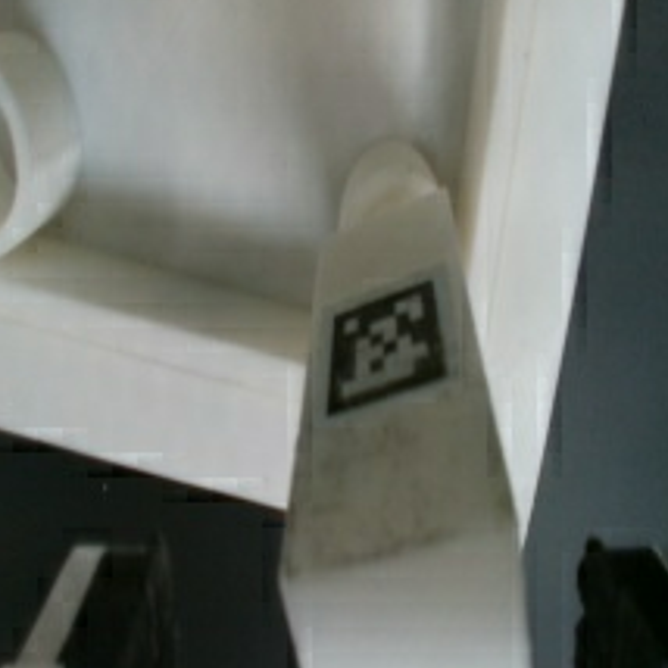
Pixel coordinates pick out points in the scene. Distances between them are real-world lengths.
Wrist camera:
spatial distance the point at (447, 373) to the point at (266, 454) ... 76 millimeters
camera depth of the point at (266, 454) ... 143 millimeters
sensor-to-point at (45, 151) distance ... 138 millimeters
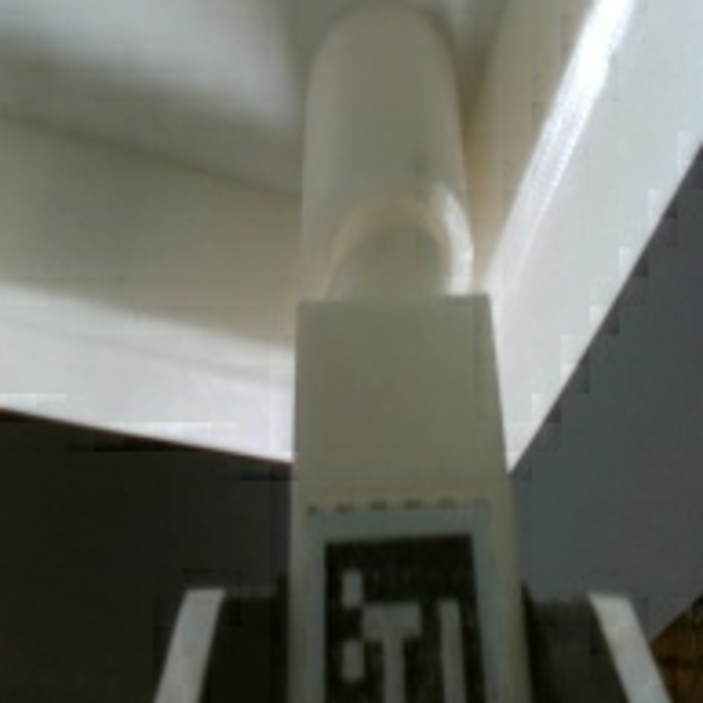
spatial distance the point at (577, 205) to the point at (533, 216) ... 8 millimeters
camera depth of the point at (577, 205) ... 103 millimeters
sensor-to-point at (621, 358) distance ... 173 millimeters
